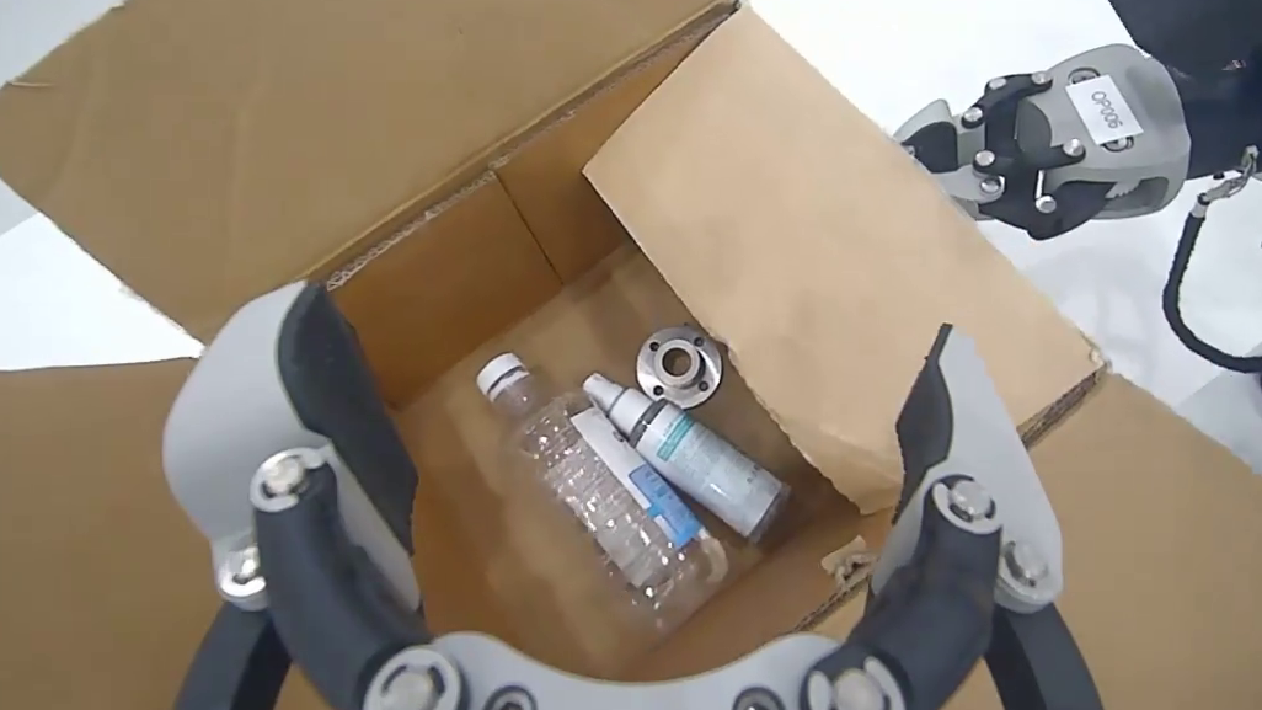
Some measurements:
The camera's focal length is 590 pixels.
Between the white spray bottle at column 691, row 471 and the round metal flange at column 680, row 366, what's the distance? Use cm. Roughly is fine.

7 centimeters

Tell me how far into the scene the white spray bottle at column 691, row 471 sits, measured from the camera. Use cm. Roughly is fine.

33 centimeters

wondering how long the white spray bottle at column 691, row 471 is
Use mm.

133 millimeters

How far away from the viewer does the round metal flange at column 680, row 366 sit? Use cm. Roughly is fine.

37 centimeters

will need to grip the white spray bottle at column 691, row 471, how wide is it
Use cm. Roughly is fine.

4 centimeters

